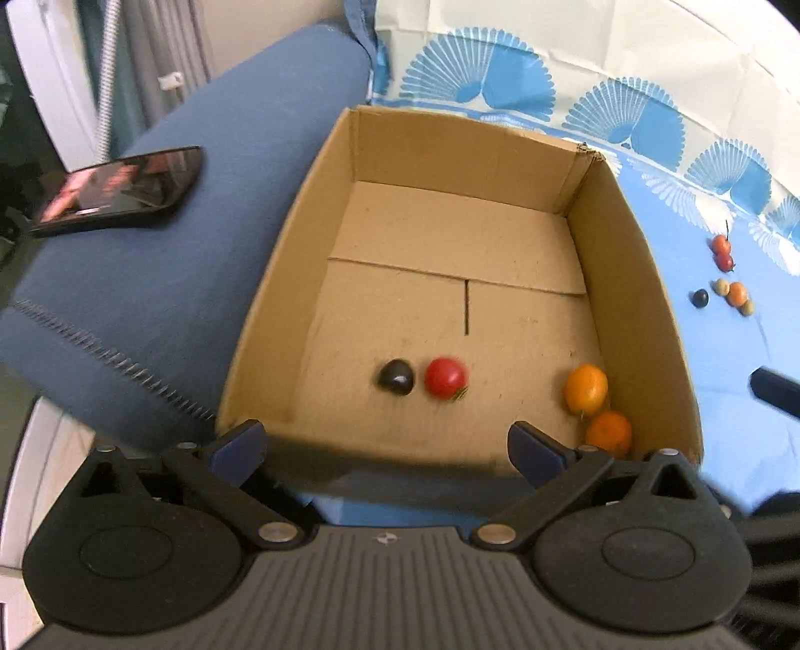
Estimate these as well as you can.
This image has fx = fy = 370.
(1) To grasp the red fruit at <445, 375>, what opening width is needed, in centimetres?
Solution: 3.1 centimetres
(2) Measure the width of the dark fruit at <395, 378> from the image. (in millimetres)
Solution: 26 millimetres
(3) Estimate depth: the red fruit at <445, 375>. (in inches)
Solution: 10.3 inches
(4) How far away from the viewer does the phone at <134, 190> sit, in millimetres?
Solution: 199 millimetres
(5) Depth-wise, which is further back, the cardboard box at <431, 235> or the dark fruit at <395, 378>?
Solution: the cardboard box
